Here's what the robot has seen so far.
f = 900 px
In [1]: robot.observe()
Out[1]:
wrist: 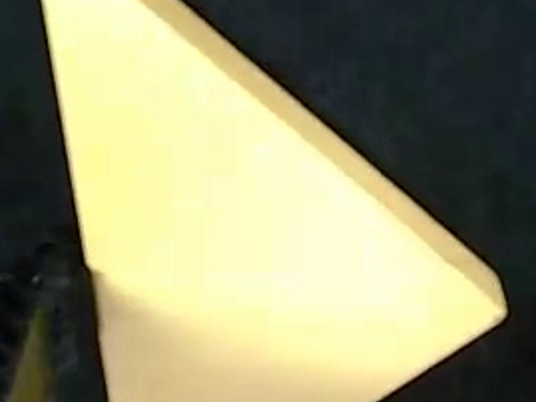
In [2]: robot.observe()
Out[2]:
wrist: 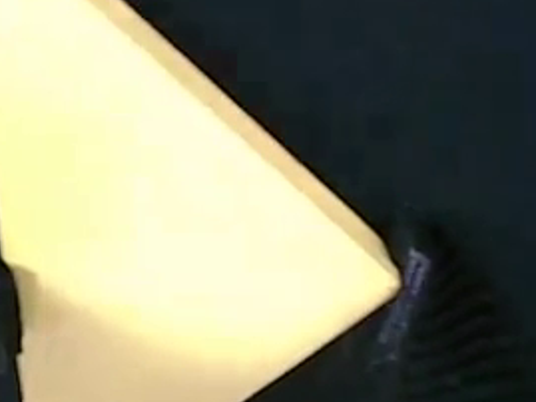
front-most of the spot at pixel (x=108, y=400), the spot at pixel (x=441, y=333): the spot at pixel (x=441, y=333)
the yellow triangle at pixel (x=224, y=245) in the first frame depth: 4.8 inches
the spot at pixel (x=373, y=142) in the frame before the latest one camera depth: 4.5 inches
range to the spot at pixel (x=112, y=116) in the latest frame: 4.4 inches
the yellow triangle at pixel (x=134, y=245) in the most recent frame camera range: 4.8 inches
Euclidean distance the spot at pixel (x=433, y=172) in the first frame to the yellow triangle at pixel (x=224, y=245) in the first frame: 1.1 inches
